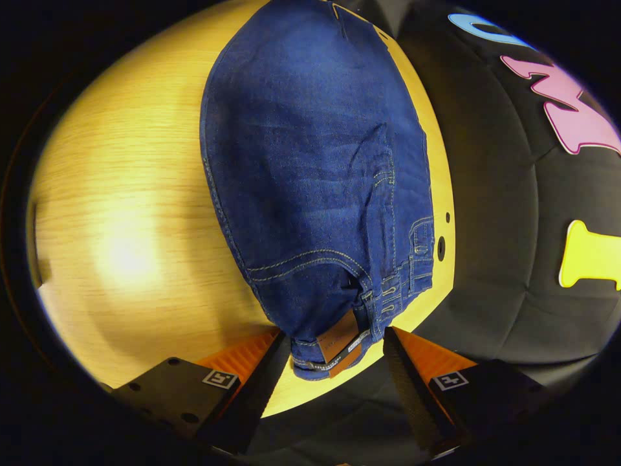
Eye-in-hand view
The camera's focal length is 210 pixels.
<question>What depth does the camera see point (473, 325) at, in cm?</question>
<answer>39.1</answer>
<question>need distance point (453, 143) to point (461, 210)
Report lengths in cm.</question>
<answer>20.3</answer>
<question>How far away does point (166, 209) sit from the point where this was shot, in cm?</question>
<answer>10.0</answer>
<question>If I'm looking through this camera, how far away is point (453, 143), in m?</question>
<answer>0.394</answer>
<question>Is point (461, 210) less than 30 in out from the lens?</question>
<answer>yes</answer>
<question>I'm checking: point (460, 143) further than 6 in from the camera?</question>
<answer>yes</answer>
